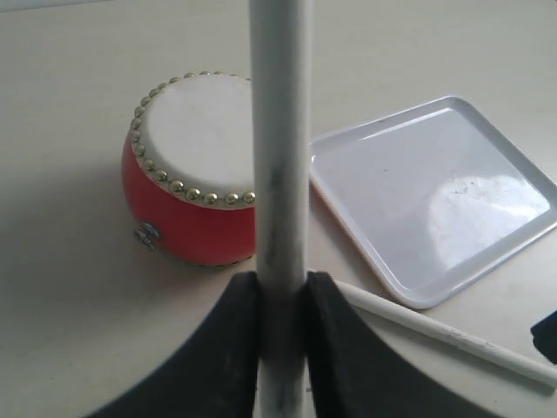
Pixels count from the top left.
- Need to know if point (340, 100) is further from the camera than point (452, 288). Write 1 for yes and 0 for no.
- 1
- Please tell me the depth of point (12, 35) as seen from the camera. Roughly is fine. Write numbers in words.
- forty-six centimetres
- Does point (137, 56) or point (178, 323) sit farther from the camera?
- point (137, 56)
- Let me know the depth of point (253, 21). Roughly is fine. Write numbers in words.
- eight centimetres
